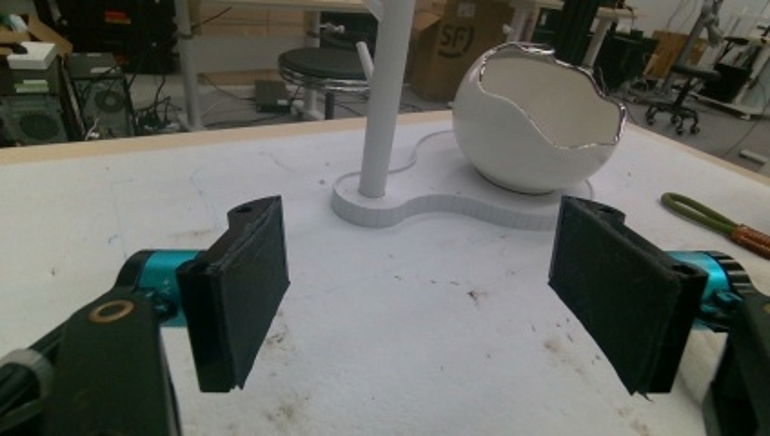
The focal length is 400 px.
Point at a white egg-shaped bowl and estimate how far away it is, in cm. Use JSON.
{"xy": [567, 131], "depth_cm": 35.9}
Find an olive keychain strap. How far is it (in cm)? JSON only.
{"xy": [749, 238], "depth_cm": 33.8}
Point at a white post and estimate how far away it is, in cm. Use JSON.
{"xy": [394, 29], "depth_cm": 23.4}
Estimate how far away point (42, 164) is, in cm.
29.1
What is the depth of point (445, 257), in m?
0.27
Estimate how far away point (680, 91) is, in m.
3.06
